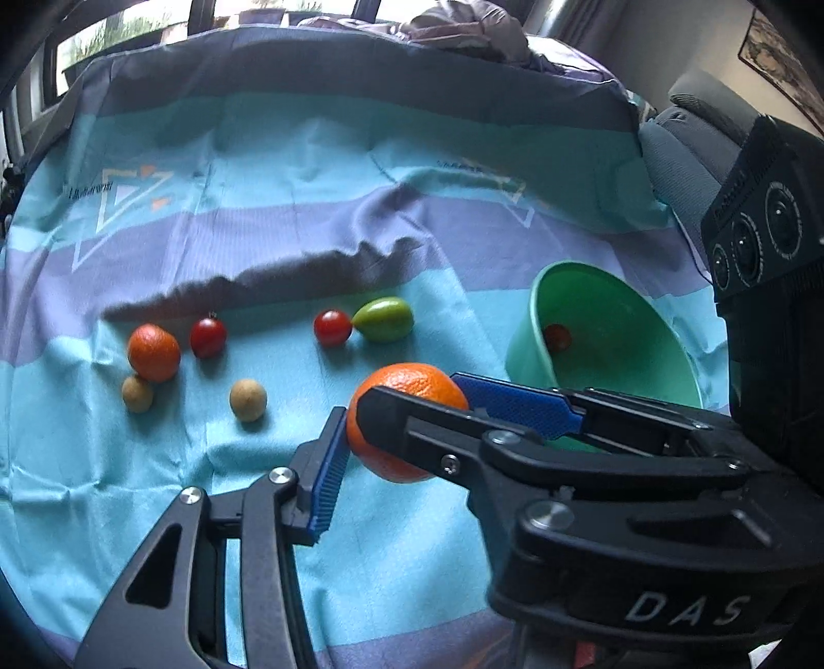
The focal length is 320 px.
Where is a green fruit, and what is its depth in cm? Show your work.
Pixel: (384, 319)
Endpoints: (353, 325), (413, 315)
Size in pixels = sqrt((413 - 353)**2 + (325 - 315)**2) = 61 px
Real size ~ 4.5 cm
Distance from the camera = focal length * real size / size in pixels = 320 * 4.5 / 61 = 23.6 cm
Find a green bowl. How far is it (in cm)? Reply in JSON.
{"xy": [613, 309], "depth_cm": 27.5}
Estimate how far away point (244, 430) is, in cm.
17.5
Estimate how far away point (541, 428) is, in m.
0.11
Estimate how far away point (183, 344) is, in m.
0.19
